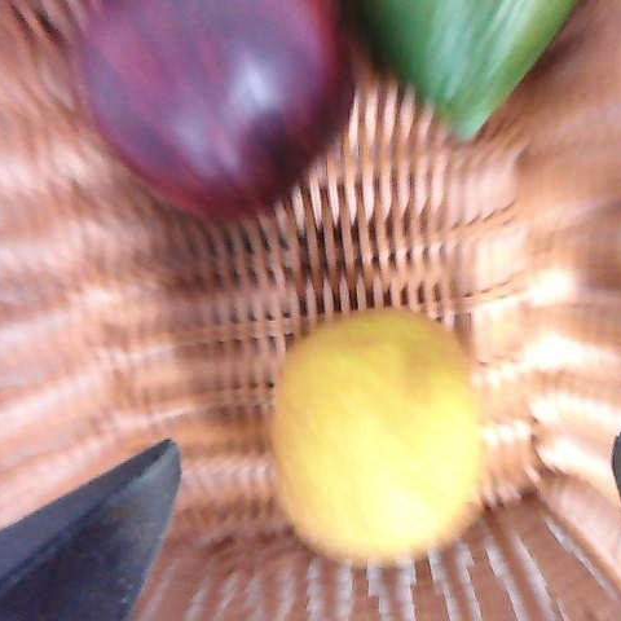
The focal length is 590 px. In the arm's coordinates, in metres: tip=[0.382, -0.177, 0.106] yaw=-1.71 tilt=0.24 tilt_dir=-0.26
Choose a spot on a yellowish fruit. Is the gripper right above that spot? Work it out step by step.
Yellowish fruit: pixel (378, 434)
Where the gripper would land: (401, 426)
Gap right in the picture ≈ -0.006 m
Gap up in the picture ≈ -0.001 m
Picture right, in the arm's axes = (cos(yaw), sin(yaw)) = (cos(-1.71), sin(-1.71)) = (-0.139, -0.990)
Picture up, in the arm's axes = (-sin(yaw), cos(yaw)) = (0.990, -0.139)
Move = gap right × picture right + gap up × picture up = -0.006 × (-0.139, -0.990) + (-0.001) × (0.990, -0.139) = (0.000, 0.006) m
New position = tip + move = (0.382, -0.177) + (0.000, 0.006) = (0.382, -0.171) m
Length of the move = √(0.000² + 0.006²) = 0.006 m
Lined up (within 0.02 m)? 0.006 < 0.02, so yes
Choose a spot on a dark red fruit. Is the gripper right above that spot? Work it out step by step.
Dark red fruit: pixel (215, 97)
Where the gripper would land: (401, 426)
Gap right in the picture ≈ -0.036 m
Gap up in the picture ≈ 0.072 m
Picture right, in the arm's axes = (cos(yaw), sin(yaw)) = (cos(-1.71), sin(-1.71)) = (-0.139, -0.990)
Picture up, in the arm's axes = (-sin(yaw), cos(yaw)) = (0.990, -0.139)
Move = gap right × picture right + gap up × picture up = -0.036 × (-0.139, -0.990) + 0.072 × (0.990, -0.139) = (0.076, 0.026) m
New position = tip + move = (0.382, -0.177) + (0.076, 0.026) = (0.458, -0.151) m
Length of the move = √(0.076² + 0.026²) = 0.080 m
Lined up (within 0.02 m)? 0.080 ≥ 0.02, so no
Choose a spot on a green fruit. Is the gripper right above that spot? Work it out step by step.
Green fruit: pixel (461, 44)
Where the gripper would land: (401, 426)
Gap right in the picture ≈ 0.012 m
Gap up in the picture ≈ 0.085 m
Picture right, in the arm's axes = (cos(yaw), sin(yaw)) = (cos(-1.71), sin(-1.71)) = (-0.139, -0.990)
Picture up, in the arm's axes = (-sin(yaw), cos(yaw)) = (0.990, -0.139)
Move = gap right × picture right + gap up × picture up = 0.012 × (-0.139, -0.990) + 0.085 × (0.990, -0.139) = (0.082, -0.024) m
New position = tip + move = (0.382, -0.177) + (0.082, -0.024) = (0.464, -0.201) m
Length of the move = √(0.082² + (-0.024)²) = 0.085 m
Lined up (within 0.02 m)? 0.085 ≥ 0.02, so no
